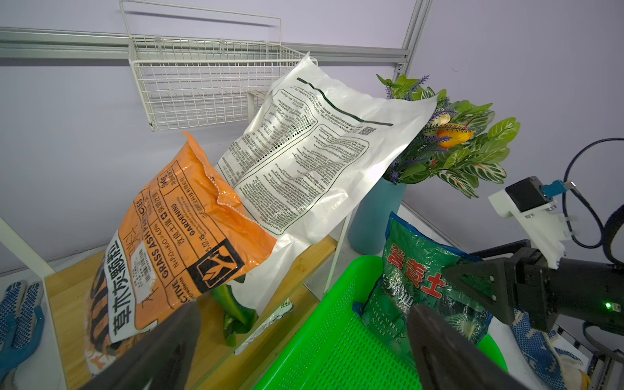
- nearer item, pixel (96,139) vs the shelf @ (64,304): shelf @ (64,304)
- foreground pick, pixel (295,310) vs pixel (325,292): pixel (295,310)
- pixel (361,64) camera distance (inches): 24.5
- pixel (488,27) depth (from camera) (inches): 20.0
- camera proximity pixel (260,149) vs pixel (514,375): pixel (260,149)
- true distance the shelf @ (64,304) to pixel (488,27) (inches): 34.2
